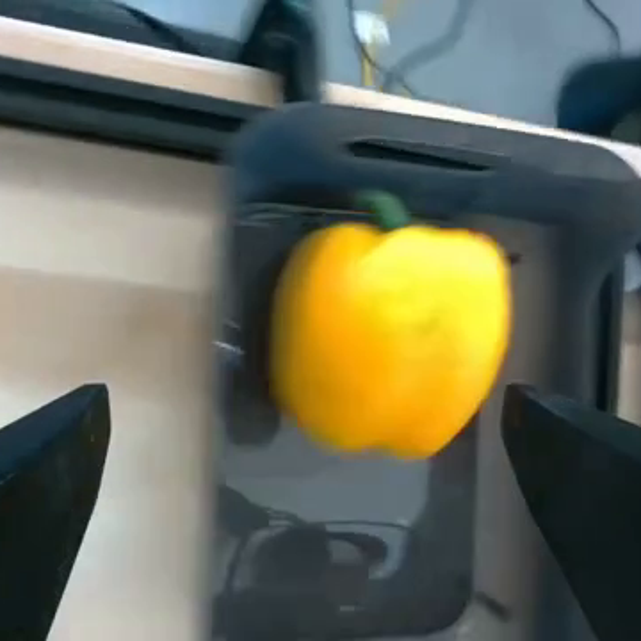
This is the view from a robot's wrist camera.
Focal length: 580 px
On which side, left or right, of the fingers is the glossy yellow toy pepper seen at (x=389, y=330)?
Right for the glossy yellow toy pepper seen at (x=389, y=330).

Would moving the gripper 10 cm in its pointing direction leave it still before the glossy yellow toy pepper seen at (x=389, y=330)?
No.

